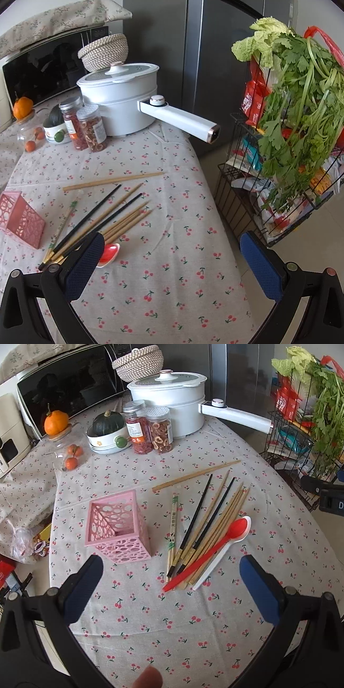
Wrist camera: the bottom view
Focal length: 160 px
What's the range from the camera to the pink perforated plastic utensil basket at <117, 526> (millimeters)? Tell me briefly. 287 millimetres.
What's the range from the camera to the white lidded electric pot at <170, 401> (millimeters)? Tell me briefly. 336 millimetres.
What's the range from the camera to pixel <62, 573> (millimeters)? Tell me briefly. 264 millimetres.
What's the range from the camera to the cherry-print tablecloth at <204, 630> (millimeters)? Tell me briefly. 199 millimetres.
What's the range from the camera to the white plastic spoon at <220, 553> (millimeters)? Tell me briefly. 253 millimetres.
What's the range from the camera to pixel <213, 401> (millimeters)? Tell me briefly. 348 millimetres.
